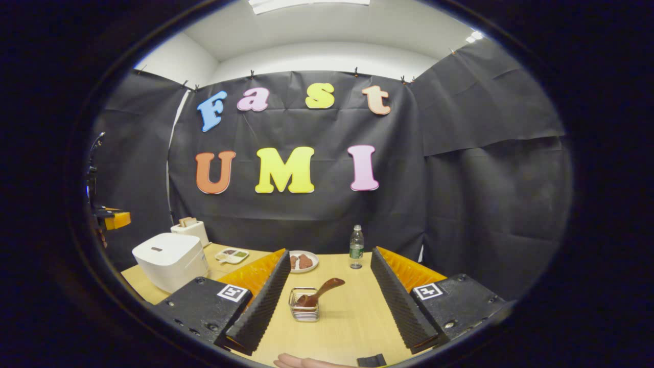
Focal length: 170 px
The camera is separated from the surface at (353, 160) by 93 centimetres.
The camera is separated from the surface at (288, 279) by 55 centimetres.
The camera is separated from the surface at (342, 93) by 95 centimetres.
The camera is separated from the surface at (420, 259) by 92 centimetres.
